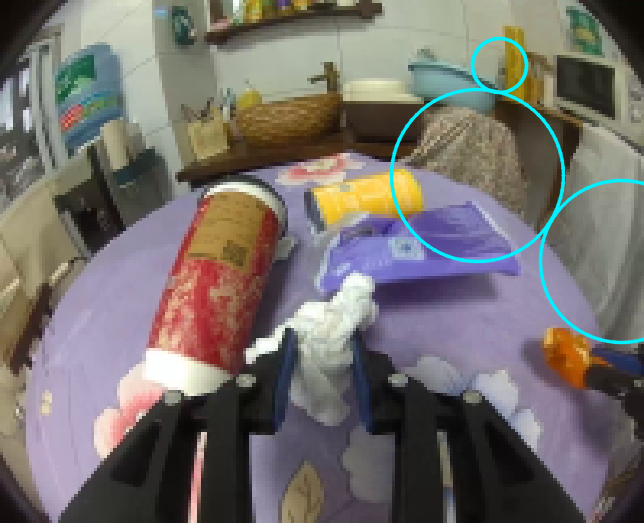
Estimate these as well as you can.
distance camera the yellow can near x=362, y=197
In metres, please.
Along the camera's viewing axis, the yellow can near x=362, y=197 is 0.22 m out.
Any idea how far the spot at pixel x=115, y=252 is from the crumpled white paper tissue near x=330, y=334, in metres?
The segment joining the spot at pixel x=115, y=252 and the crumpled white paper tissue near x=330, y=334 has a length of 0.40 m.
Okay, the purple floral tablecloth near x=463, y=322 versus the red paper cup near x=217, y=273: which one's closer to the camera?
Of the two, the purple floral tablecloth near x=463, y=322 and the red paper cup near x=217, y=273, the one nearest the camera is the red paper cup.
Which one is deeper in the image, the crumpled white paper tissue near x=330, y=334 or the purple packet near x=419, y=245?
Between the crumpled white paper tissue near x=330, y=334 and the purple packet near x=419, y=245, the one that lies farther from the camera is the purple packet.
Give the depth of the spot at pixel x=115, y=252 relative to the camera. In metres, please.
Judging by eye, the spot at pixel x=115, y=252 is 0.30 m from the camera.
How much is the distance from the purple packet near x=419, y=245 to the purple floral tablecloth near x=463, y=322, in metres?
The estimated distance from the purple floral tablecloth near x=463, y=322 to the purple packet near x=419, y=245 is 0.09 m.
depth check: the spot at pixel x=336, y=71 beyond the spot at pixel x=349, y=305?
yes
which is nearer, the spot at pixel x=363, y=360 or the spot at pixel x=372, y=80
The spot at pixel x=363, y=360 and the spot at pixel x=372, y=80 differ in depth, and the closer of them is the spot at pixel x=363, y=360.
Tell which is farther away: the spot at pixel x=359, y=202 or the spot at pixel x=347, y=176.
Ranking the spot at pixel x=359, y=202 and the spot at pixel x=347, y=176 by depth, the farther comes out as the spot at pixel x=347, y=176.
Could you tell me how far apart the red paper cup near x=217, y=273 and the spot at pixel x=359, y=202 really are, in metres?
Between the red paper cup near x=217, y=273 and the spot at pixel x=359, y=202, the distance is 0.14 m.
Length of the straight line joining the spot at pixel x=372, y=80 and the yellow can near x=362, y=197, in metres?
A straight line from the spot at pixel x=372, y=80 to the yellow can near x=362, y=197 would be 0.51 m long.
